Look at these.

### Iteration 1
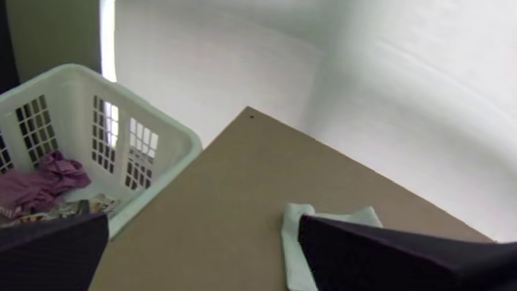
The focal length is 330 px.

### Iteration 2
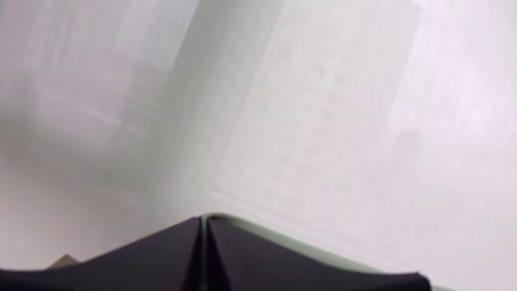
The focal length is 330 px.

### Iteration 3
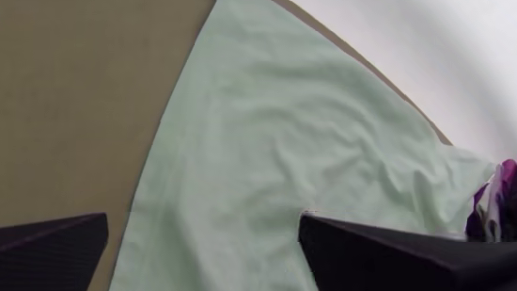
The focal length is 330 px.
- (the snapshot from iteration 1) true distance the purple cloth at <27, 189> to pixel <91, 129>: 0.21 meters
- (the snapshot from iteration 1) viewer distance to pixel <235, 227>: 0.44 meters
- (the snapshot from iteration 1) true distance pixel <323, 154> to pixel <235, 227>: 0.24 meters
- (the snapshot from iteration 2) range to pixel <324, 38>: 0.49 meters
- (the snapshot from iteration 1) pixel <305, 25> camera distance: 0.56 meters
